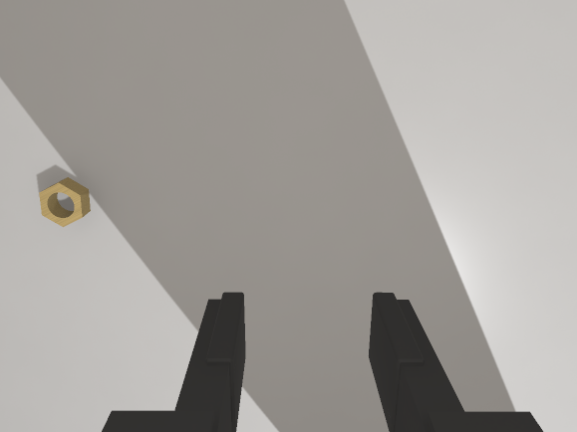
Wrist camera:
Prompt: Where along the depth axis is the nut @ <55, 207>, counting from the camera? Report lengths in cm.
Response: 23.1 cm.

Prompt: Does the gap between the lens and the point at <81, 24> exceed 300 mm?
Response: Nope.

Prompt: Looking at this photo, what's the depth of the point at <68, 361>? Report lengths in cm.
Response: 26.7 cm.

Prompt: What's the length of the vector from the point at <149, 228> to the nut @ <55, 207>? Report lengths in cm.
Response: 4.5 cm.

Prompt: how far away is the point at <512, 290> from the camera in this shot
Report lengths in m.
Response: 0.250 m.

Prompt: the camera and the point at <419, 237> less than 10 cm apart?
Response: Nope.

